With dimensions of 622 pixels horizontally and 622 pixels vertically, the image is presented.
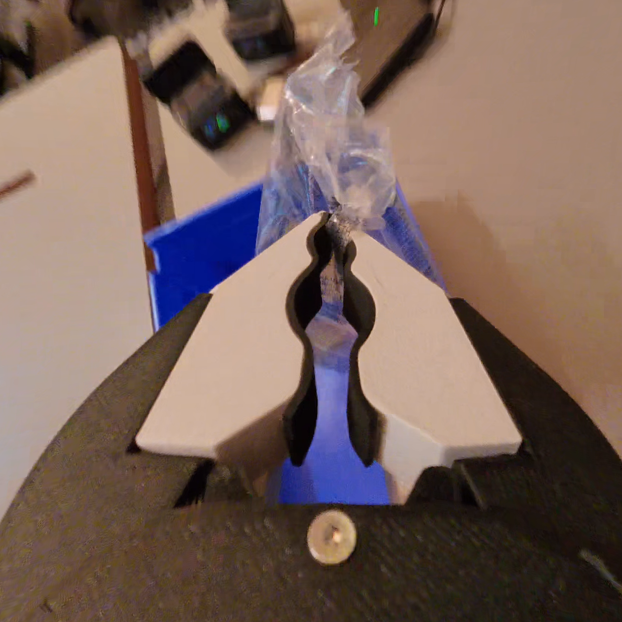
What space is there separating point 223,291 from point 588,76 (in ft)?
1.40

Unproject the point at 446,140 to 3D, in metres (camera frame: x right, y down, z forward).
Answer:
(0.136, -0.173, 0.376)

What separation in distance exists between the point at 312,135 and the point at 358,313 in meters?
0.07

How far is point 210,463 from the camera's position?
0.221ft

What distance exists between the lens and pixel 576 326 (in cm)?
31.1

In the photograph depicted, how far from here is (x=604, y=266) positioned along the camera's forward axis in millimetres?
309

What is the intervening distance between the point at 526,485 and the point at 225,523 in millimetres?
43

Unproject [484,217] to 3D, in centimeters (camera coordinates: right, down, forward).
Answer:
(16.0, -8.9, 35.0)

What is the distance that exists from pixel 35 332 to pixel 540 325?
517 millimetres

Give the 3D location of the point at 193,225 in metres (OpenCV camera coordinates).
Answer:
(-0.098, -0.076, 0.345)

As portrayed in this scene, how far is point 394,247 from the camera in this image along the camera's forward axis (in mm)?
283

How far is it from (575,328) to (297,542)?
1.095 ft

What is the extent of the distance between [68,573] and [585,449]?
7.5 centimetres

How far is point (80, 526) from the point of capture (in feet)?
0.20

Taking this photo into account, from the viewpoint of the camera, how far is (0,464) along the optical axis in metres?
0.46

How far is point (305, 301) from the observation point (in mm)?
104

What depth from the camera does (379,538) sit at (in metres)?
0.05

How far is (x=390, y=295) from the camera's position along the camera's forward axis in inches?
3.78
